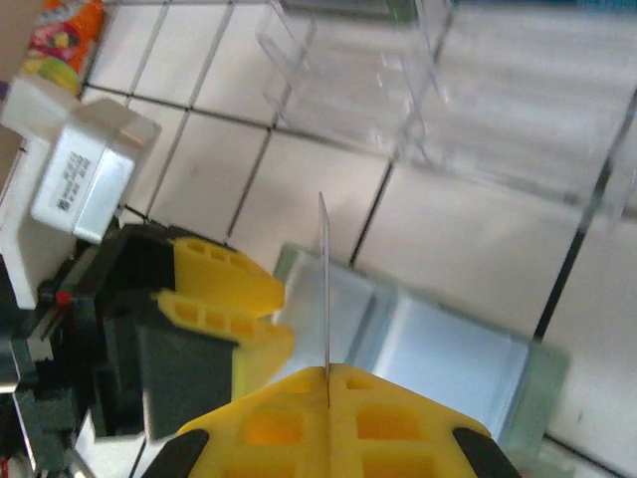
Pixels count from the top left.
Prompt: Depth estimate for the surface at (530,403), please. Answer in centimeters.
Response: Approximately 16.3 cm

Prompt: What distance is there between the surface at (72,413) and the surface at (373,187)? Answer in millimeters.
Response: Approximately 176 mm

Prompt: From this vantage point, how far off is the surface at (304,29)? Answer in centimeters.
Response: Approximately 28.2 cm

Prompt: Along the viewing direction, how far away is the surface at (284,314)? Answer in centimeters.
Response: Approximately 23.2 cm

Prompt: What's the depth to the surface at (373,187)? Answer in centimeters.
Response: Approximately 22.9 cm

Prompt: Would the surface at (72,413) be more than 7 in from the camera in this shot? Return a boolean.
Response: False

